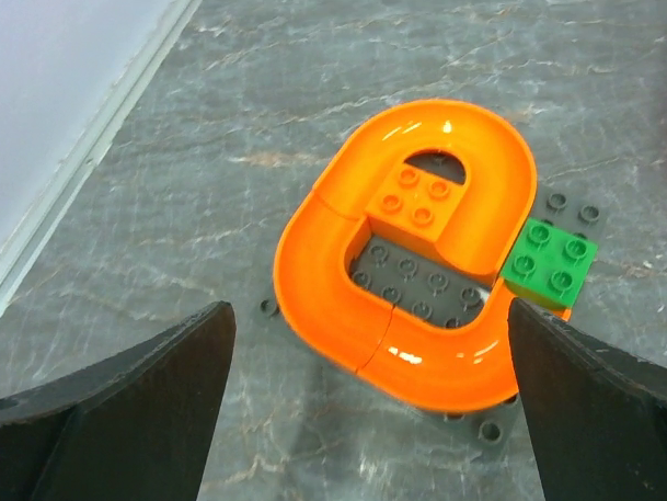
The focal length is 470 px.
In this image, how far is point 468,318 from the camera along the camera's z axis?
0.20 metres

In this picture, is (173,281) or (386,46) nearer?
(173,281)

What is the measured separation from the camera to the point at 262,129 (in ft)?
0.96

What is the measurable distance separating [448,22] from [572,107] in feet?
0.34

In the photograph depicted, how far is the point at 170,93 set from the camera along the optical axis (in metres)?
0.32

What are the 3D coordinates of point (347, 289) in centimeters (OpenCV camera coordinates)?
(0.7, 1.7, 20.5)

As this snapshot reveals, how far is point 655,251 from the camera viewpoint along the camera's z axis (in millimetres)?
211

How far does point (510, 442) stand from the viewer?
189 mm

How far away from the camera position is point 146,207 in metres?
0.28

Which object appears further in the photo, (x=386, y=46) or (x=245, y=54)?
(x=245, y=54)

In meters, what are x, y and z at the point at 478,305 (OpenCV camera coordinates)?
(0.064, 0.024, 0.203)

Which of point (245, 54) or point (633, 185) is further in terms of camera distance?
point (245, 54)

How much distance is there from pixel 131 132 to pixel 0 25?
0.10 meters

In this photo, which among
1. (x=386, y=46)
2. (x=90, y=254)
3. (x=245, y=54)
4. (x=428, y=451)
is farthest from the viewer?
(x=245, y=54)

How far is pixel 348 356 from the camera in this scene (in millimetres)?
192

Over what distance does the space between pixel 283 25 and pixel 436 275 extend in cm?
22.1

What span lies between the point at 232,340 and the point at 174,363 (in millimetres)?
42

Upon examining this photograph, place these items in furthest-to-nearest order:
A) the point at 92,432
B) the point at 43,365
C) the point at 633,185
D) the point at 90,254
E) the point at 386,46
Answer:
1. the point at 386,46
2. the point at 90,254
3. the point at 43,365
4. the point at 633,185
5. the point at 92,432

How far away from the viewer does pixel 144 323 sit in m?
0.25

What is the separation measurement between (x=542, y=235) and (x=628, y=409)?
0.13 m

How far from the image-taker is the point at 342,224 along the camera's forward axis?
0.22 metres

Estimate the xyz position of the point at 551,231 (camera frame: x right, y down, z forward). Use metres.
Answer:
(0.092, -0.008, 0.191)

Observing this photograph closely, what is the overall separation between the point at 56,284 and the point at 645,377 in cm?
28.2
